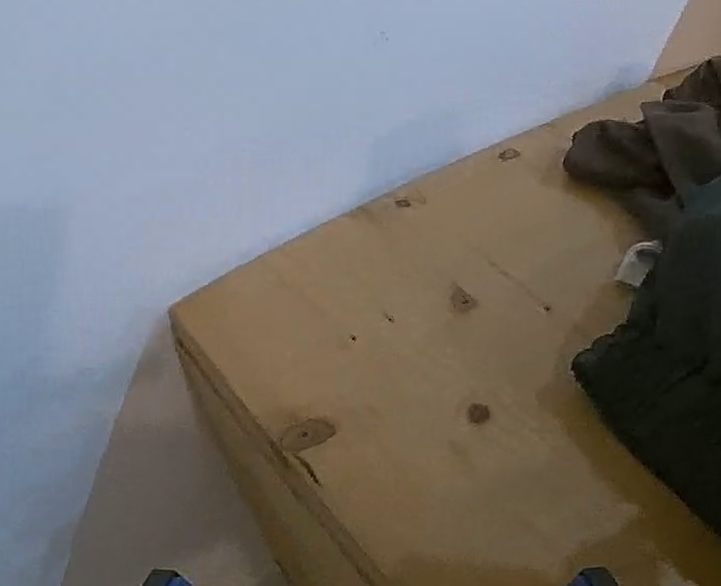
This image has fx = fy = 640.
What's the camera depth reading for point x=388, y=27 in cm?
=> 34 cm.
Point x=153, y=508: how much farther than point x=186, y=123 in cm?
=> 14 cm.
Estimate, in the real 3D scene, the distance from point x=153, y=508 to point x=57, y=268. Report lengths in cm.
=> 22 cm.
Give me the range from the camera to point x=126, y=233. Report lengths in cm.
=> 31 cm.
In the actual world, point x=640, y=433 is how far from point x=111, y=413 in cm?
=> 30 cm.
